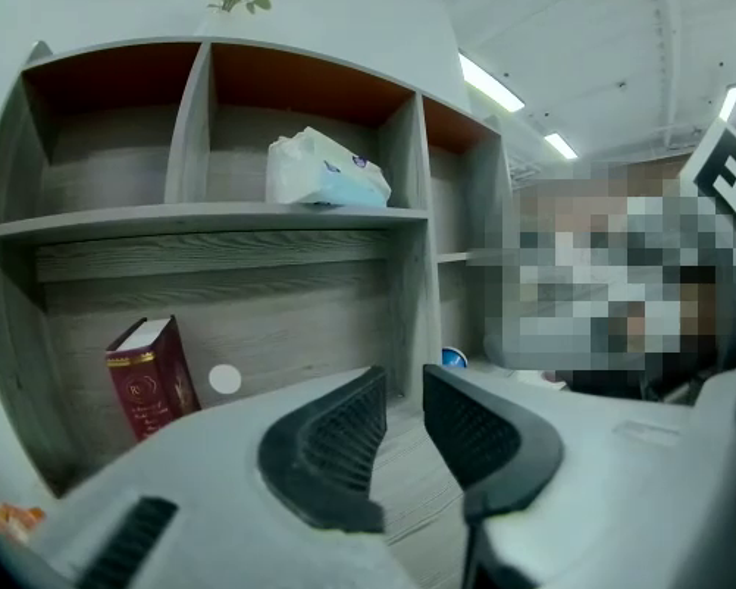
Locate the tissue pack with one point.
column 323, row 169
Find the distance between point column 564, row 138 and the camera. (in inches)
86.2
